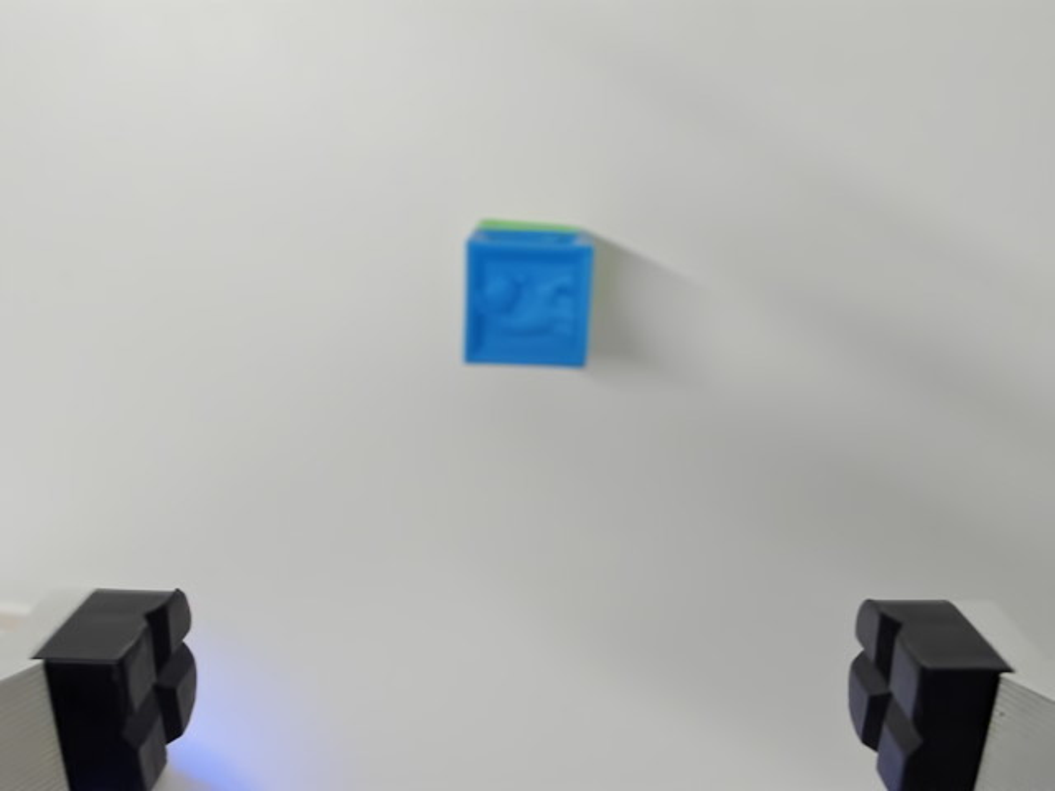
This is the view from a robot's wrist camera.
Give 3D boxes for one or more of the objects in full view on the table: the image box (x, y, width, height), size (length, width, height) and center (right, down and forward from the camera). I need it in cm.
blue toy block: [465, 222, 130, 145]; [5.6, 5.3, 10.4]; [0.1, -5.5, 40.5] cm

